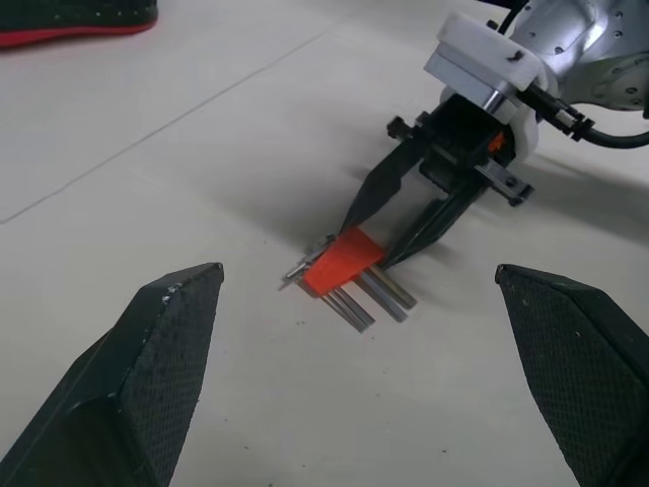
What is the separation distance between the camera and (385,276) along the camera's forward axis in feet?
0.721

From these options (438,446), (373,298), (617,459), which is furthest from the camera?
(373,298)

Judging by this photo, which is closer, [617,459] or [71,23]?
[617,459]

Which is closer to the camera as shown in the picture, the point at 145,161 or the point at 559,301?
the point at 559,301

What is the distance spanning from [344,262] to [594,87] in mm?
176

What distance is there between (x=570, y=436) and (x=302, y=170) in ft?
0.740

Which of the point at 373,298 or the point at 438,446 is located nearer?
the point at 438,446

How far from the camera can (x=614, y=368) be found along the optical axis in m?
0.062

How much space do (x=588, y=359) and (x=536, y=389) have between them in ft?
0.069

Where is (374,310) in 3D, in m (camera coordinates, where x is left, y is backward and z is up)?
(-0.025, -0.205, -0.034)

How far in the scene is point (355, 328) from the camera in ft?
0.649

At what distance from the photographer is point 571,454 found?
2.87 inches

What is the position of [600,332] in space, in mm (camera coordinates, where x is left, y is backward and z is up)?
(-45, -65, -14)

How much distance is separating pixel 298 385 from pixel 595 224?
0.225 meters

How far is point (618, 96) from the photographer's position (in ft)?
0.746

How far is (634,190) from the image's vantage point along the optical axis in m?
0.298

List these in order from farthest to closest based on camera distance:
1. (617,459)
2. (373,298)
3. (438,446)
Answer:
(373,298), (438,446), (617,459)

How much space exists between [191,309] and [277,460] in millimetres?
94

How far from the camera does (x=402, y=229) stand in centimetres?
24.5

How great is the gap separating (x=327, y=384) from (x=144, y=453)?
12.3 centimetres

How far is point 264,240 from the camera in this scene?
229mm

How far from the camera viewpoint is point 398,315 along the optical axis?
20.4cm

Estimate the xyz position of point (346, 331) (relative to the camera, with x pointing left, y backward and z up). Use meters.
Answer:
(-0.010, -0.196, -0.042)
